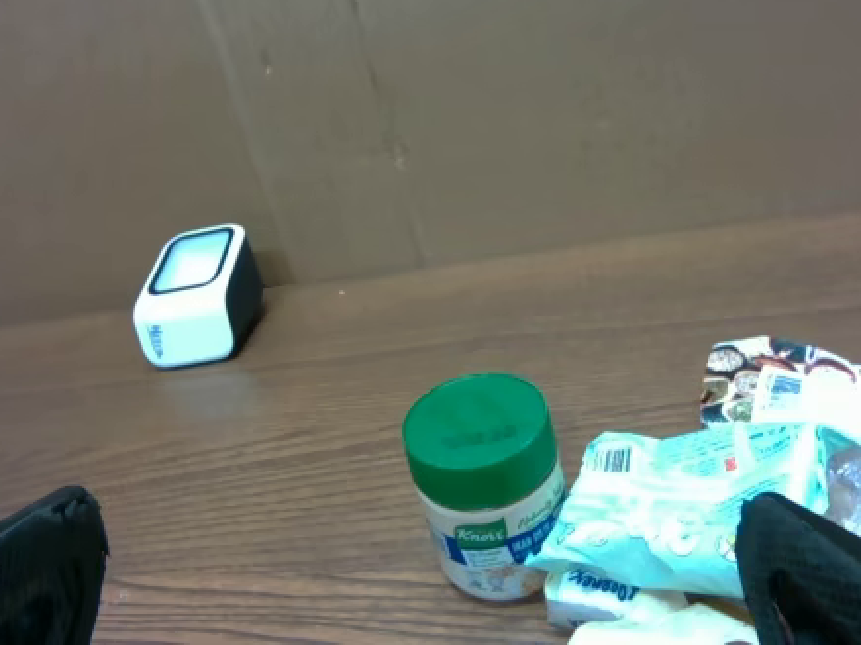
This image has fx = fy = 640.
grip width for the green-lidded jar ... 6 cm
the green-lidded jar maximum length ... 10 cm
